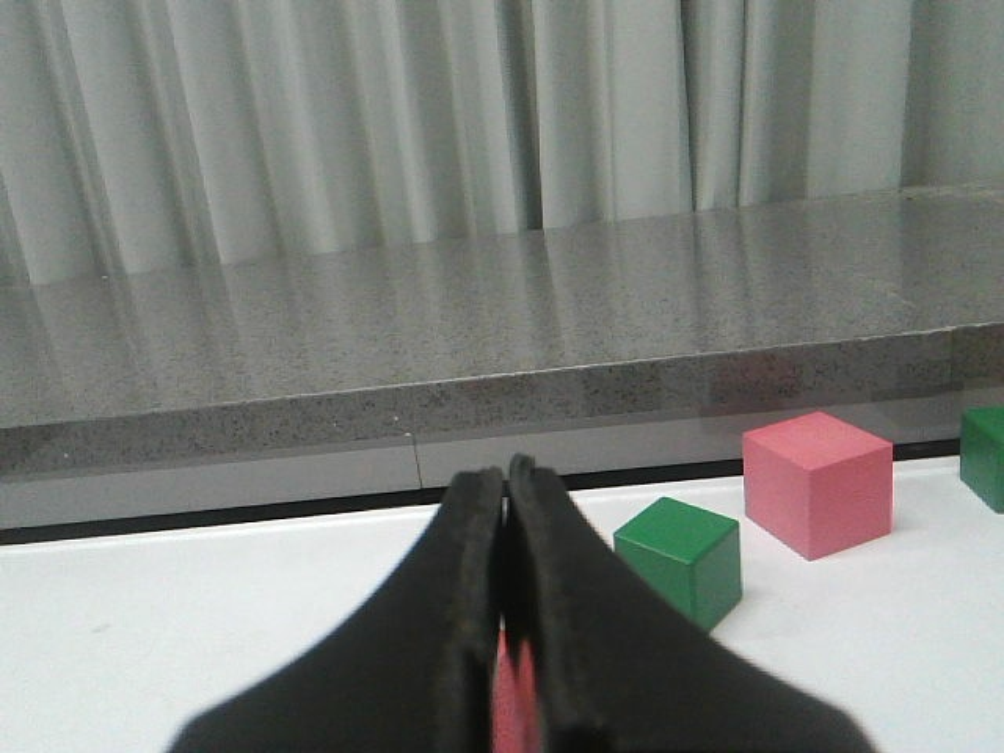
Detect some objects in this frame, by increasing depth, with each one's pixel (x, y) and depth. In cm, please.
- green block: [691, 556]; 39.5 cm
- white curtain: [137, 135]; 112.0 cm

